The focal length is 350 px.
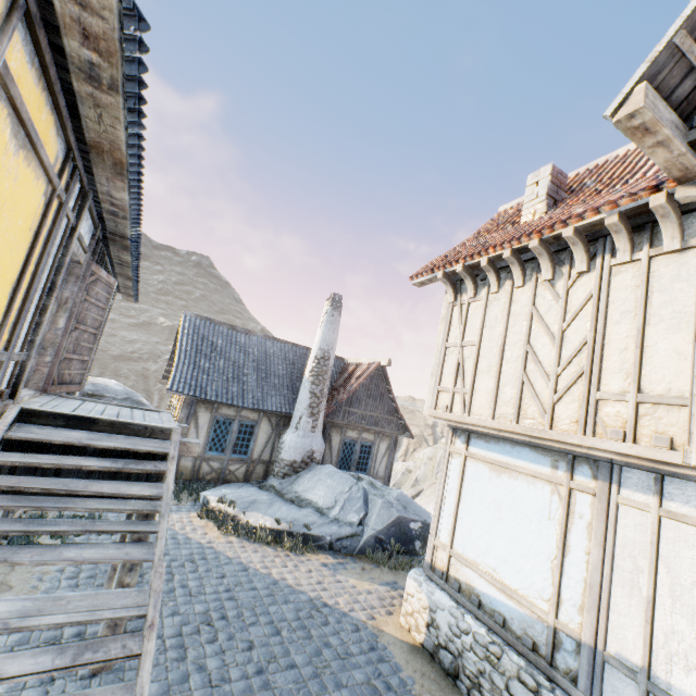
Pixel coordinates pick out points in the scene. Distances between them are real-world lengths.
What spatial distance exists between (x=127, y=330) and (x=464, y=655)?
6423 centimetres

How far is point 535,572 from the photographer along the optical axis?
5.05 metres

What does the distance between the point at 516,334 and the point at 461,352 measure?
1156 mm

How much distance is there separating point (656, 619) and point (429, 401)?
4.24 m

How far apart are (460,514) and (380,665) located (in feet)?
8.76

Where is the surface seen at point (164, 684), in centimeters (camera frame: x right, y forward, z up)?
(-231, 438, -424)

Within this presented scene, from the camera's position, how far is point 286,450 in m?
12.7

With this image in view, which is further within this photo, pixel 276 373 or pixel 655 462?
pixel 276 373

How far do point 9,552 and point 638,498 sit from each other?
654cm

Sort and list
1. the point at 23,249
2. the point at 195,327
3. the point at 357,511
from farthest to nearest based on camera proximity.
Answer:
1. the point at 195,327
2. the point at 357,511
3. the point at 23,249

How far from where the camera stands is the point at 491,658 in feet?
16.7

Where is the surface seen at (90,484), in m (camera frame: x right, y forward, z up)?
(-2.73, 3.70, -1.45)

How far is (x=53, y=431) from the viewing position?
398 centimetres

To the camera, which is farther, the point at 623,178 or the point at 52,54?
the point at 623,178

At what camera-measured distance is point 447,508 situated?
6.78 m

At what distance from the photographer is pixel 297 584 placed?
733 centimetres

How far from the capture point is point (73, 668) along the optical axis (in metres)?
2.59

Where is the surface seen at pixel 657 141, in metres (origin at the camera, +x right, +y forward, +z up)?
(2.96, 3.33, 1.97)

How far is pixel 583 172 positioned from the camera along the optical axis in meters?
7.52

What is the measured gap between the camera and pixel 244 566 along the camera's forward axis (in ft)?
24.9

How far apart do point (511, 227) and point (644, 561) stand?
576 cm

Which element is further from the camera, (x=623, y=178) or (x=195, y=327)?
(x=195, y=327)

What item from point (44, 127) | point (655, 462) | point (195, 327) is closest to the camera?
point (44, 127)
